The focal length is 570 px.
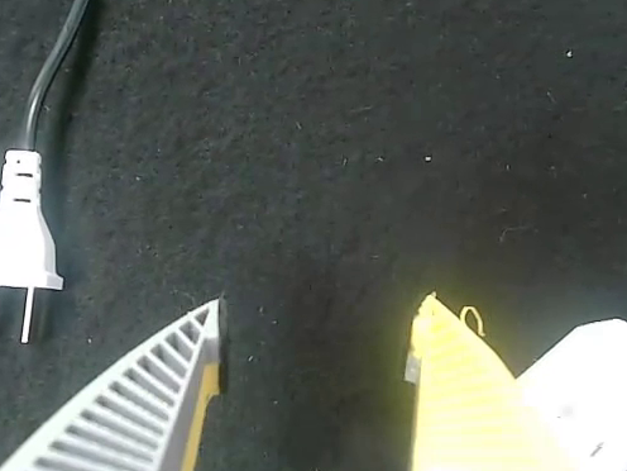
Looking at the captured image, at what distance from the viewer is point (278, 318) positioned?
0.541ft

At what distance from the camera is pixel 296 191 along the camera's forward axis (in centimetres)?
17.5

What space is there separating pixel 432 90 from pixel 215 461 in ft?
0.43

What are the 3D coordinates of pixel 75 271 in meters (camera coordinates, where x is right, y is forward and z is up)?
(-0.069, 0.162, -0.010)

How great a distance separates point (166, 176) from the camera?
0.564 ft

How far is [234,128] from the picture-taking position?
178 millimetres

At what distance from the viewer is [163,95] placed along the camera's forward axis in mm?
178

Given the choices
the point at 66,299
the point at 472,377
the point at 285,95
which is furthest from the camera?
the point at 285,95

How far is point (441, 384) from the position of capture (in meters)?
0.10

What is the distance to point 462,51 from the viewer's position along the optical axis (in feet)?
0.63

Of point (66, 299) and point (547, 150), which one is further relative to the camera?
point (547, 150)

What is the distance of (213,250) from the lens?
168 mm

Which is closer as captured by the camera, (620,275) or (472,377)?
(472,377)

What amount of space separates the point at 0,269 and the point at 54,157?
0.130 ft

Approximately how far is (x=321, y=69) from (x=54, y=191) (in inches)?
3.58

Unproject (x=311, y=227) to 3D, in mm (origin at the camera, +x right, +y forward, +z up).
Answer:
(-1, 172, 2)

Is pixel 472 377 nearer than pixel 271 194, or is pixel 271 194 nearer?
pixel 472 377

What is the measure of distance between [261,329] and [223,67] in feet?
0.28

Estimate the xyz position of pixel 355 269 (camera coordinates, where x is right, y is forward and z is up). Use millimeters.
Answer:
(12, 171, -10)

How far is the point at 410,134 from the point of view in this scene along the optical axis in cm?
18.3

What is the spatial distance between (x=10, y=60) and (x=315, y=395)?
0.14 meters

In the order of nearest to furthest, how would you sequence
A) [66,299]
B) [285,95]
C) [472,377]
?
[472,377]
[66,299]
[285,95]

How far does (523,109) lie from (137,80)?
0.405ft
